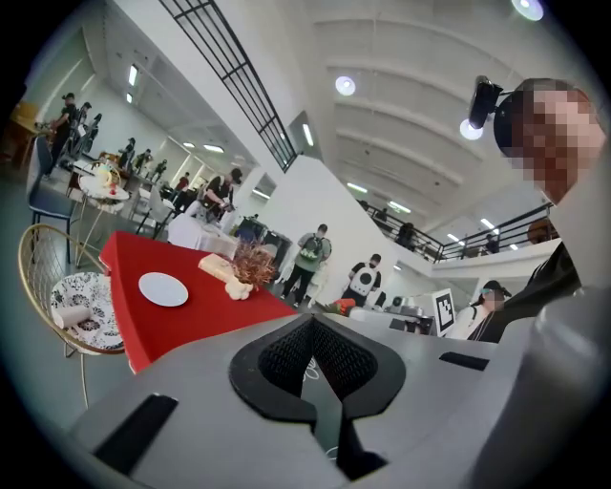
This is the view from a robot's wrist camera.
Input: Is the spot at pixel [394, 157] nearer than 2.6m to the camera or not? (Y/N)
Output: N
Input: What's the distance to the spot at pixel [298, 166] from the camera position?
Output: 4.15m
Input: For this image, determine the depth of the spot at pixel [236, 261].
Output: 0.56m
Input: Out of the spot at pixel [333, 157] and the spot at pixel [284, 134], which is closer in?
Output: The spot at pixel [284, 134]
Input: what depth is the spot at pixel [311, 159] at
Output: 4.12m
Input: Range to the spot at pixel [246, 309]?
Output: 0.53m
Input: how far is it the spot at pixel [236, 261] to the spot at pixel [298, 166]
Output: 4.34m
